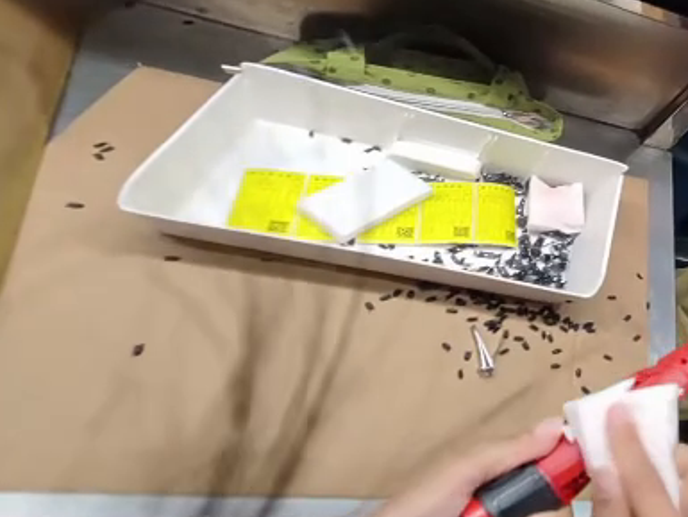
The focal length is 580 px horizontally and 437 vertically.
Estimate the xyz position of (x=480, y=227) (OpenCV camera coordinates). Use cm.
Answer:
(12.1, -3.3, 61.4)

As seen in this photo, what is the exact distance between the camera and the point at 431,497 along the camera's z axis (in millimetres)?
295

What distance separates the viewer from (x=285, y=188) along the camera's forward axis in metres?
0.641

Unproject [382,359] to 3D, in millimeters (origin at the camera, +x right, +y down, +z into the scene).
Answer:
(34, 111, 567)

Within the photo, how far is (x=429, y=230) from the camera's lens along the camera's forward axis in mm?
612

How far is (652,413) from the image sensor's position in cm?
27.9

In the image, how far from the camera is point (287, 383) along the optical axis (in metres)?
0.558

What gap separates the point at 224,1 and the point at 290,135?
0.723 feet

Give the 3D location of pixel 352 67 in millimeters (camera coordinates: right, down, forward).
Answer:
(-5, -224, 566)

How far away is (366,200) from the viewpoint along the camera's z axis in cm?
62.3

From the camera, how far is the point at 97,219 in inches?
24.71

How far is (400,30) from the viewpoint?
0.646m

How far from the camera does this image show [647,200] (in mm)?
650
